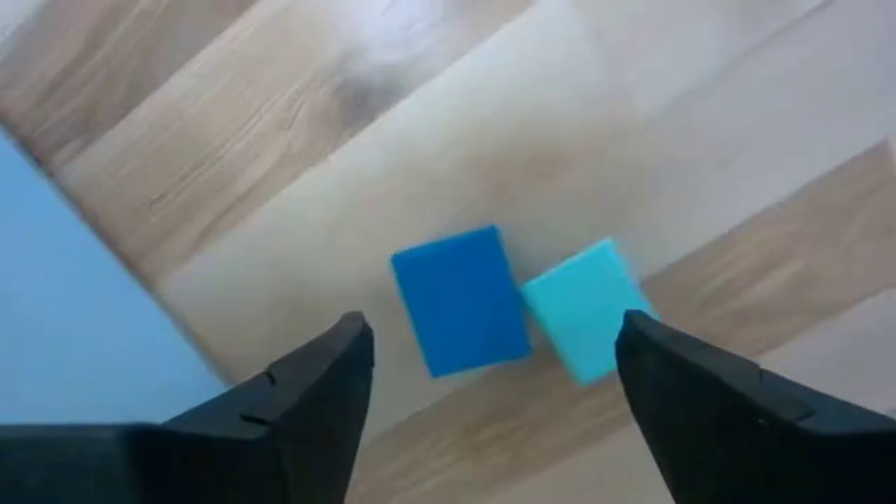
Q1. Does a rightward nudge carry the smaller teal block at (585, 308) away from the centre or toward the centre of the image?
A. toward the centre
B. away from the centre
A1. B. away from the centre

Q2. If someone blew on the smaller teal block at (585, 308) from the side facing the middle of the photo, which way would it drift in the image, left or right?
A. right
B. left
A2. A. right

